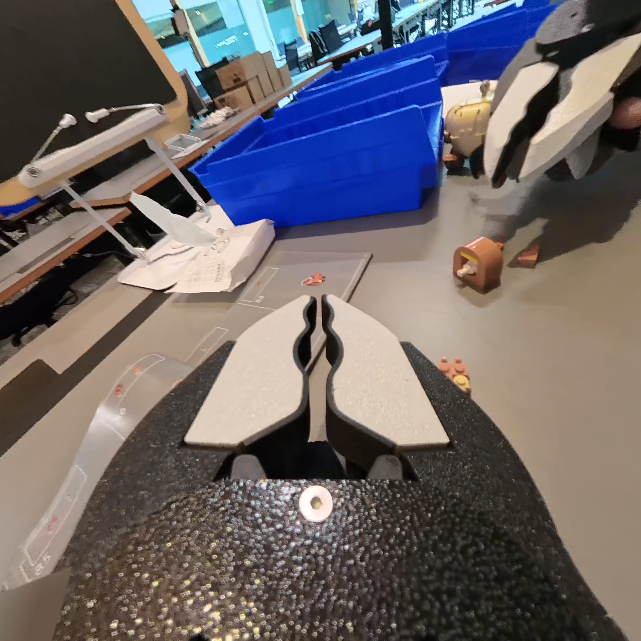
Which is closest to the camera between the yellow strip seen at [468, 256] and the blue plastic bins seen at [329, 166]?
The yellow strip

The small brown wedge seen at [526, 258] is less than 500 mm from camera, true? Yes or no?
Yes

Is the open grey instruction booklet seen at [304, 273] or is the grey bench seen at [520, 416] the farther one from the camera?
The open grey instruction booklet

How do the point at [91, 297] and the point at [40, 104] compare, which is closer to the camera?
The point at [40, 104]

